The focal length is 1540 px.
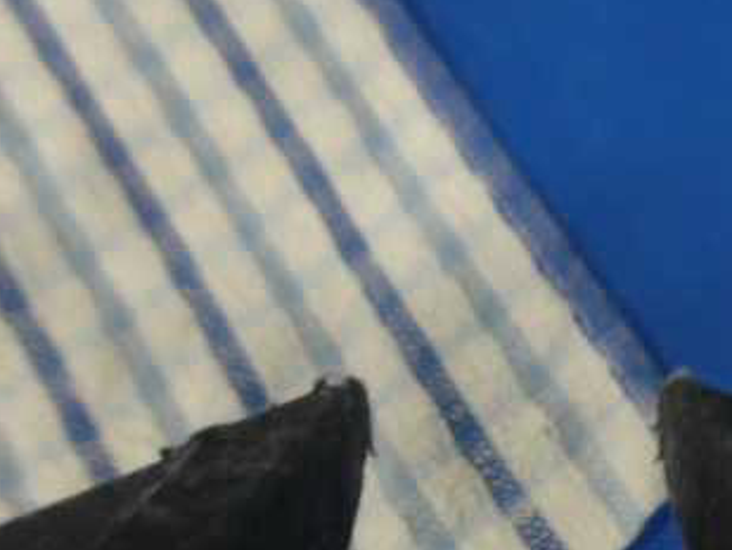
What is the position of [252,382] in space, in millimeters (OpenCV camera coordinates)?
(-19, 18, 261)

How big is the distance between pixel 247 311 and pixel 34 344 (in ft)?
0.121

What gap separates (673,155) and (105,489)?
17.6 centimetres

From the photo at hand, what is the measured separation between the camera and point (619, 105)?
274 mm

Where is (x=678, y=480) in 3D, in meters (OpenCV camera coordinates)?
(0.030, 0.019, 0.144)

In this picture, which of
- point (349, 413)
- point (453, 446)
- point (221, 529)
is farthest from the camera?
point (453, 446)

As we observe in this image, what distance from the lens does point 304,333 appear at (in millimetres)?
263

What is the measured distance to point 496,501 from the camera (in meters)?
0.248

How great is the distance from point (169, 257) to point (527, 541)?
0.080m

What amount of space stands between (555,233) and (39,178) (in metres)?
0.092

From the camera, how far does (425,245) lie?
0.267 metres

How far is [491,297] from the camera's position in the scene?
0.858ft

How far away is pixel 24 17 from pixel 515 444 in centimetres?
12.3

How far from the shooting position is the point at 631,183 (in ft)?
0.881

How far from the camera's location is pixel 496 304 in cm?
26.1

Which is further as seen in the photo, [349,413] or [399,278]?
[399,278]

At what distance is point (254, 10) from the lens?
0.289 metres

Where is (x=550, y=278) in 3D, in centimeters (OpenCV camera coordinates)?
(3.2, 0.1, 26.2)

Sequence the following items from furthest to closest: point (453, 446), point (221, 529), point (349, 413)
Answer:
1. point (453, 446)
2. point (349, 413)
3. point (221, 529)

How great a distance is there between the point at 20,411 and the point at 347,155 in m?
0.071

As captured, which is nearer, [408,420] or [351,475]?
[351,475]

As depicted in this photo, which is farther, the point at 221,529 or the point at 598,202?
the point at 598,202

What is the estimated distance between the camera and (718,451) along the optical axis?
0.126 m
